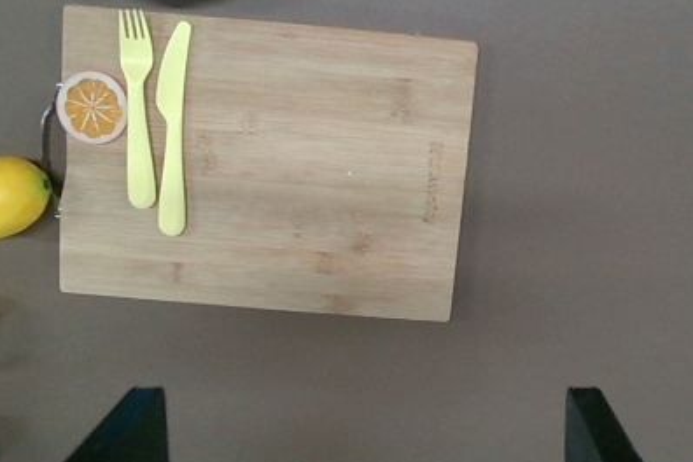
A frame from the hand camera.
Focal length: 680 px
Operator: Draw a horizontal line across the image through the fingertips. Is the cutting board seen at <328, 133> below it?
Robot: No.
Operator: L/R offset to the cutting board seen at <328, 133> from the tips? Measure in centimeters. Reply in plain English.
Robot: With respect to the gripper tips, the lateral displacement of the cutting board seen at <328, 133> is 5.7 cm to the left.
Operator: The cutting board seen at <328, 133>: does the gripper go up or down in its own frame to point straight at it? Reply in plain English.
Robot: In the end effector's frame, the vertical direction toward the cutting board seen at <328, 133> is up.
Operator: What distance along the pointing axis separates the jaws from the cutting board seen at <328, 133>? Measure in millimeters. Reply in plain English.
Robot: Ignoring sideways offset, the cutting board seen at <328, 133> is ahead of the fingertips along the gripper's axis by 392 mm.
